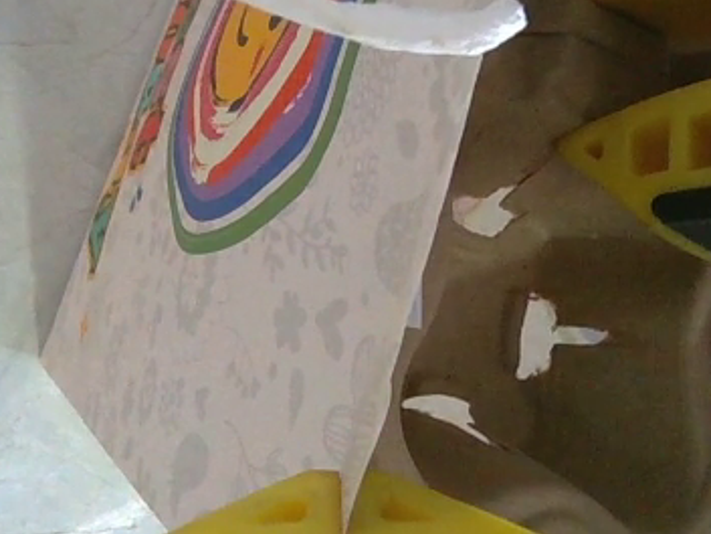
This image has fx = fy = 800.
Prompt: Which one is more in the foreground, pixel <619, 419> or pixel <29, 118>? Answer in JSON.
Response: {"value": "pixel <619, 419>"}

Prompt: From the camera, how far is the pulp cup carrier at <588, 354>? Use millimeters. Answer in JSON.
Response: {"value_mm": 196}

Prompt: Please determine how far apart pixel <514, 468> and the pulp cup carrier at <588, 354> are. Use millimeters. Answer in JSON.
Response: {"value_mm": 46}

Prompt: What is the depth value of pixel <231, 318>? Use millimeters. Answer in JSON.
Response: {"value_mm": 135}

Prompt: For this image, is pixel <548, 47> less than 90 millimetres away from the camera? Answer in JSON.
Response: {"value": false}

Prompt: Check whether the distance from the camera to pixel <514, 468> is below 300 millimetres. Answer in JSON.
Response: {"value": true}

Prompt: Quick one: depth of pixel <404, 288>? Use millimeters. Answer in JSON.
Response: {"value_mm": 93}

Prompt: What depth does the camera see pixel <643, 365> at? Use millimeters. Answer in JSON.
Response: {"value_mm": 185}

